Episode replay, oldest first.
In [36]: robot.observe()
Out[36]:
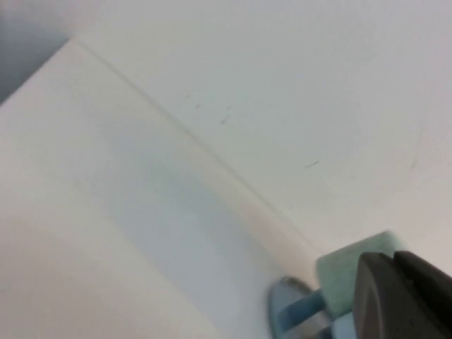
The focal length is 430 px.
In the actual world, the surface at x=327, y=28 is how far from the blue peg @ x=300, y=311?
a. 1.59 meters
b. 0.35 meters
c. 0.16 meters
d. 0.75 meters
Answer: b. 0.35 meters
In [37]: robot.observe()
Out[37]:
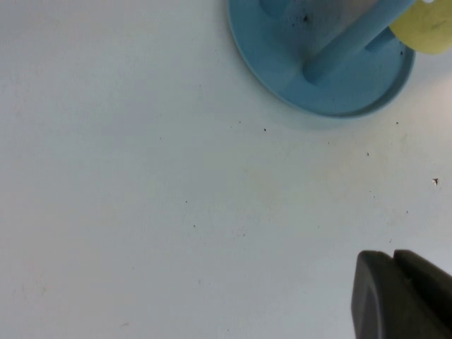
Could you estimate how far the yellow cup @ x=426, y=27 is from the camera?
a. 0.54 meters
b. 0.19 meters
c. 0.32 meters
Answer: c. 0.32 meters
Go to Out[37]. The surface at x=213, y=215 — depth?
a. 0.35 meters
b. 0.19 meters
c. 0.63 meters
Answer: a. 0.35 meters
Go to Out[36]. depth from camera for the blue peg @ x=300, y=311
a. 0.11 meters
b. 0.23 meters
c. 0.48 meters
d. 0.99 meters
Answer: c. 0.48 meters
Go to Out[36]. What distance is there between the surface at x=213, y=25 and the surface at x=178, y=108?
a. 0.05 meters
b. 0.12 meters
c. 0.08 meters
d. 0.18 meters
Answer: b. 0.12 meters
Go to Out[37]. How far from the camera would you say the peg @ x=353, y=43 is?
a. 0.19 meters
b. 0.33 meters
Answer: b. 0.33 meters
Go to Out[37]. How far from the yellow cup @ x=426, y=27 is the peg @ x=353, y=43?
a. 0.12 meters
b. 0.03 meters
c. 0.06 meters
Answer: c. 0.06 meters
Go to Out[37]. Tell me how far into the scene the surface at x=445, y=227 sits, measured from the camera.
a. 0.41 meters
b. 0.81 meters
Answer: a. 0.41 meters
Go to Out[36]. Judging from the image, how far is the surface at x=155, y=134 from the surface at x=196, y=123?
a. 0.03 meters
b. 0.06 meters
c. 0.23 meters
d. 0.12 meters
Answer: d. 0.12 meters
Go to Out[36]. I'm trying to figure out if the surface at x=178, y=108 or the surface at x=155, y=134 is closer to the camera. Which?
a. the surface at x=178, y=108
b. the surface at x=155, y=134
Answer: b. the surface at x=155, y=134
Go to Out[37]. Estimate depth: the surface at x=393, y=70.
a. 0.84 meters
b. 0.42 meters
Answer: b. 0.42 meters
